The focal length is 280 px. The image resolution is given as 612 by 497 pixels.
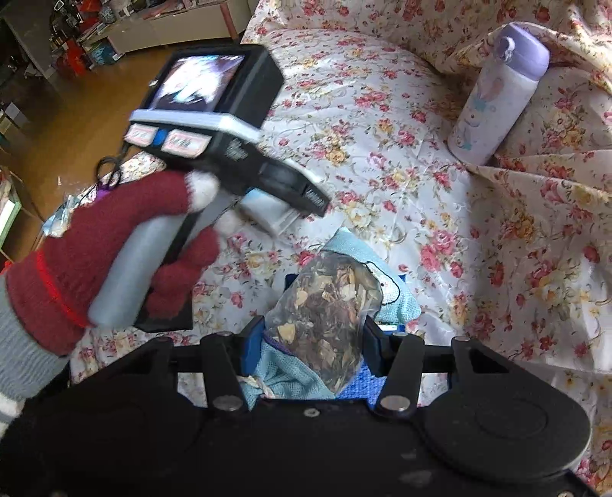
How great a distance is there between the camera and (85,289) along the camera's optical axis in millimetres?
113

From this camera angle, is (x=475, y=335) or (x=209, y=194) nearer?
(x=209, y=194)

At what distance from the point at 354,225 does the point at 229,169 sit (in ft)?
0.602

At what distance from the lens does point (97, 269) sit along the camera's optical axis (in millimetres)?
115

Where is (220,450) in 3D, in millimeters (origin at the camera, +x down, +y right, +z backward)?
(37, -17, -41)

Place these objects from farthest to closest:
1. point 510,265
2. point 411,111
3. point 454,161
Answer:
point 411,111, point 454,161, point 510,265

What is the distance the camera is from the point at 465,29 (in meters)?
0.324

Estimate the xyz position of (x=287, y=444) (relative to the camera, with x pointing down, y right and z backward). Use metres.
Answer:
(0.036, -0.005, -0.045)

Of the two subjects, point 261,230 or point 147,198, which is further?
point 261,230

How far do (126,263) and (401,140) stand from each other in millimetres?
343

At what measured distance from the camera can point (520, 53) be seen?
166 millimetres

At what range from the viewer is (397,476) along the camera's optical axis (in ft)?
0.118

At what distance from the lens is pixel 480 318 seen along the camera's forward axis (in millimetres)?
249

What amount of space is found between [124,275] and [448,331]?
0.871 ft

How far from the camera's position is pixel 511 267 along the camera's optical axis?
221mm

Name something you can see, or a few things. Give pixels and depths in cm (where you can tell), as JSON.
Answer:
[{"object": "tissue pack", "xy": [267, 213], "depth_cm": 27.6}, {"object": "bedcover", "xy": [363, 114], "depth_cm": 37.1}, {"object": "light blue cloth", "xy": [386, 290], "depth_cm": 14.5}, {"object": "shelf", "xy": [77, 34]}]

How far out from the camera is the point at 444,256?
27.9 cm

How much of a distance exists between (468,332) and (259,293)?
0.218 m
